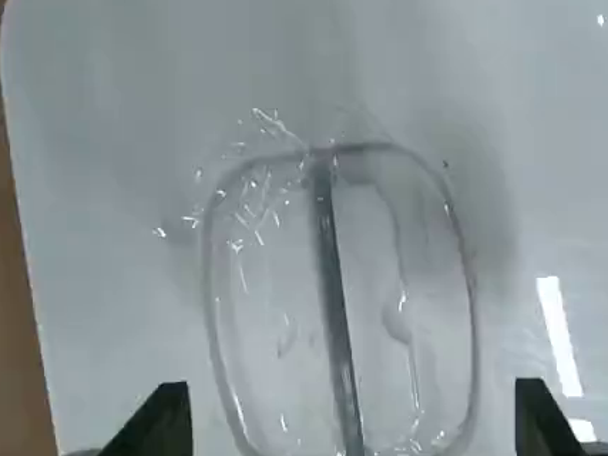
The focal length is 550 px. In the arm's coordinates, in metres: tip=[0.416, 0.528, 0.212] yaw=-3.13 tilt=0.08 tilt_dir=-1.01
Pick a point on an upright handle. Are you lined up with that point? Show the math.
Upright handle: at (336, 331)
Spot straight below the gripper: (369, 339)
Error right in the image ≈ -0.012 m
Error up in the image ≈ 0.003 m
Image right, in the arm's axes = (cos(yaw), sin(yaw)) = (cos(-3.13), sin(-3.13)) = (-1.000, -0.012)
Image up, in the arm's axes = (-sin(yaw), cos(yaw)) = (0.012, -1.000)
Move = error right × image right + error up × image up = -0.012 × (-1.000, -0.012) + 0.003 × (0.012, -1.000) = (0.012, -0.003) m
Target = tip + move = (0.416, 0.528) + (0.012, -0.003) = (0.428, 0.525) m
Distance to move = √(0.012² + (-0.003)²) = 0.012 m
Lined up (within 0.02 m)? 0.012 < 0.02, so yes
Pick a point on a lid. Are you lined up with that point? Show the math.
Lid: at (116, 203)
Spot straight below the gripper: (369, 339)
Error right in the image ≈ -0.090 m
Error up in the image ≈ 0.049 m
Image right, in the arm's axes = (cos(yaw), sin(yaw)) = (cos(-3.13), sin(-3.13)) = (-1.000, -0.012)
Image up, in the arm's axes = (-sin(yaw), cos(yaw)) = (0.012, -1.000)
Move = error right × image right + error up × image up = -0.090 × (-1.000, -0.012) + 0.049 × (0.012, -1.000) = (0.091, -0.048) m
Target = tip + move = (0.416, 0.528) + (0.091, -0.048) = (0.507, 0.480) m
Distance to move = √(0.091² + (-0.048)²) = 0.103 m
Lined up (within 0.02 m)? 0.103 ≥ 0.02, so no
